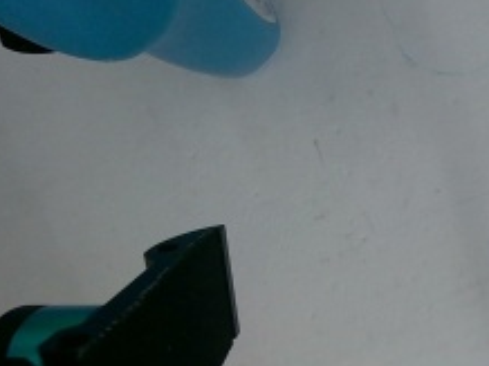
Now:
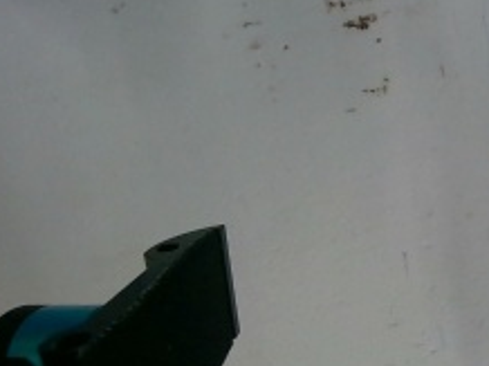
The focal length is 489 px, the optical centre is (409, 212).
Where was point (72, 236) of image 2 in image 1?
out of view
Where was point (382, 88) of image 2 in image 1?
out of view
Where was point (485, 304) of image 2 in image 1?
[405, 182]
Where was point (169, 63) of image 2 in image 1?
out of view
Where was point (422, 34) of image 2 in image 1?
out of view
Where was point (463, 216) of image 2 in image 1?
[364, 95]
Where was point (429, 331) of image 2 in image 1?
[356, 218]
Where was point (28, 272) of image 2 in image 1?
out of view
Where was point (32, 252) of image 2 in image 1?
out of view
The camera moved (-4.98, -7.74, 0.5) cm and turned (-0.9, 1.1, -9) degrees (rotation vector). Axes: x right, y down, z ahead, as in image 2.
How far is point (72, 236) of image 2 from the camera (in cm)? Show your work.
Match in image 1: out of view, so can't triangulate
Estimated depth: about 26.7 cm
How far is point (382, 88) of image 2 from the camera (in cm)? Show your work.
Match in image 1: out of view, so can't triangulate
Estimated depth: about 25.3 cm
